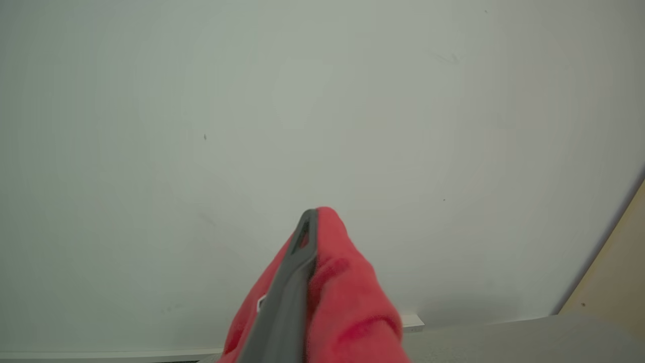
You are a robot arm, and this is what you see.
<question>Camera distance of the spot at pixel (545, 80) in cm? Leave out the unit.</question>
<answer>47.4</answer>
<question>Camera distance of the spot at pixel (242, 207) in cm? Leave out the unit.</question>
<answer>46.3</answer>
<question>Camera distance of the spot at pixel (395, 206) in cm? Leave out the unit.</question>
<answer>52.3</answer>
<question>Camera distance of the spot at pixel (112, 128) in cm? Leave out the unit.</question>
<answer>37.7</answer>
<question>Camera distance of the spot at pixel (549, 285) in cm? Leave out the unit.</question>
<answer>72.6</answer>
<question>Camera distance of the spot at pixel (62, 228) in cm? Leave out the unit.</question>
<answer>41.4</answer>
